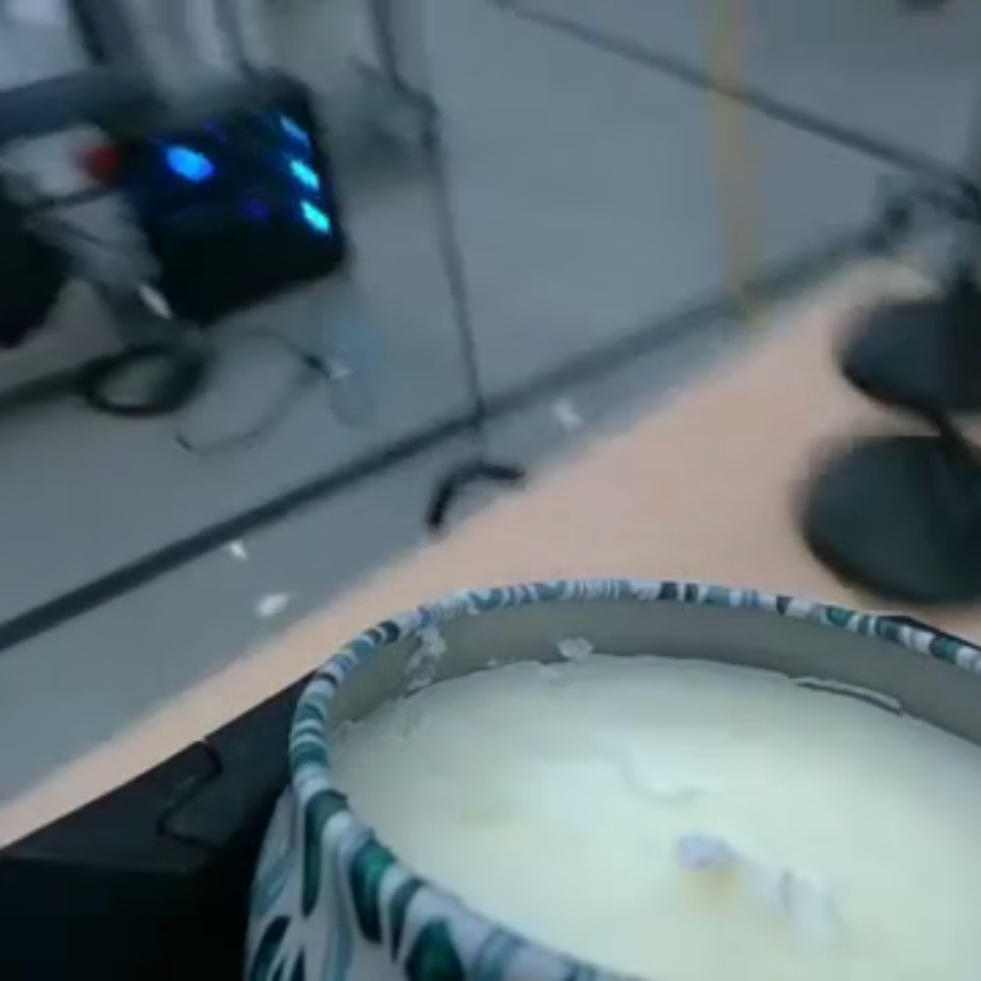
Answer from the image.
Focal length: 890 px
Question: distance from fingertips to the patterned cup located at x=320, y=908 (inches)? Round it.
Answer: My estimate: 2 inches.

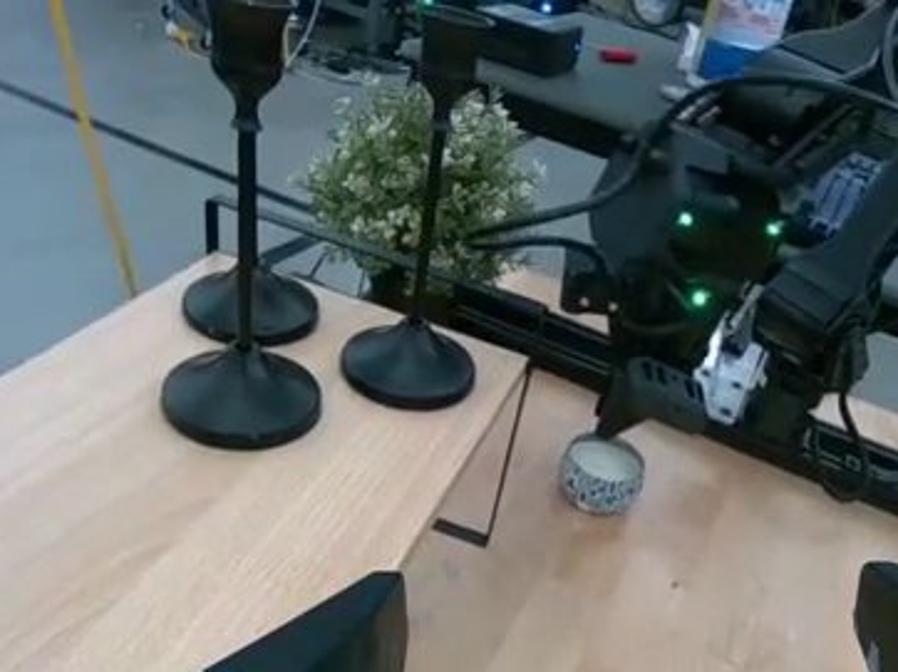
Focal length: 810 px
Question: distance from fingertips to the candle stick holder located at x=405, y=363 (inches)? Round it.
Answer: My estimate: 12 inches.

